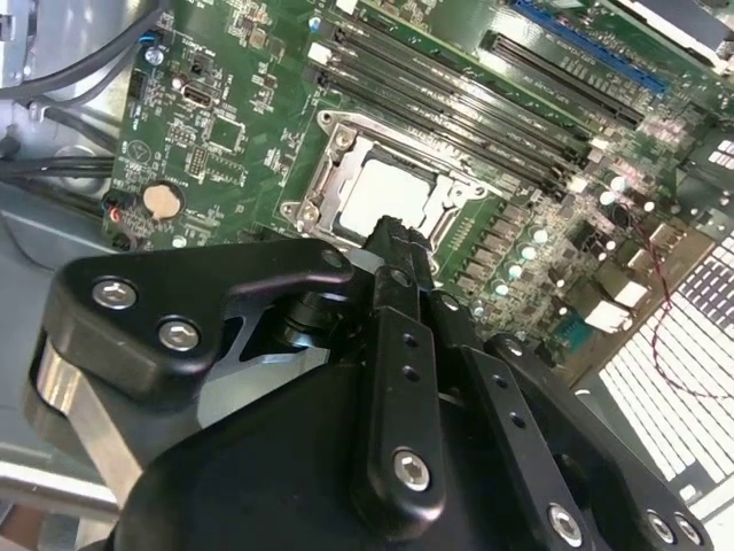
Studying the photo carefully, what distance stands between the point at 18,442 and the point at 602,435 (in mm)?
182

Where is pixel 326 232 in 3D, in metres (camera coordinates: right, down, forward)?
(-0.022, -0.024, 0.263)

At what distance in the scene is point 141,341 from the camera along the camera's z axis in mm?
65

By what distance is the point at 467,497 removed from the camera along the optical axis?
0.070m

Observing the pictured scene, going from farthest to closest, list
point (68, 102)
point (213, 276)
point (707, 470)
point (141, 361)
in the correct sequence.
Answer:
point (68, 102)
point (707, 470)
point (213, 276)
point (141, 361)

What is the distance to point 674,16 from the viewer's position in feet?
0.506

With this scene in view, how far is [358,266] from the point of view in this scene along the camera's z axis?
12.4 centimetres

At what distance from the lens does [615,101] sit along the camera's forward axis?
0.737 feet

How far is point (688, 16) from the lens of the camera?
155mm

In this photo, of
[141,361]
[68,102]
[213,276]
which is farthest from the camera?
[68,102]

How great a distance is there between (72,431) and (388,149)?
7.77 inches

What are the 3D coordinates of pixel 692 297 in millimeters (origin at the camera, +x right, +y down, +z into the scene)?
(174, 13, 240)

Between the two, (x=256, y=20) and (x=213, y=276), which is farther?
(x=256, y=20)

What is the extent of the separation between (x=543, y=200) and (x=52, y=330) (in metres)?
0.250

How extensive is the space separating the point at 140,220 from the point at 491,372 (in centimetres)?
23.7

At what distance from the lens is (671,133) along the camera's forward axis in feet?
0.798

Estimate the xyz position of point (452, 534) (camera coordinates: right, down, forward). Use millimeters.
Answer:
(12, 36, 63)

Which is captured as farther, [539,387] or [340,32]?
[340,32]

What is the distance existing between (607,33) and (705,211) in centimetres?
12.3

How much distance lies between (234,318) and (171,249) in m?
0.019

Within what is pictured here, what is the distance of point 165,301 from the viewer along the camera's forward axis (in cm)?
7.5

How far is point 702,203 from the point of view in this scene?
251 millimetres

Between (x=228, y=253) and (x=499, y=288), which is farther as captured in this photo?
(x=499, y=288)
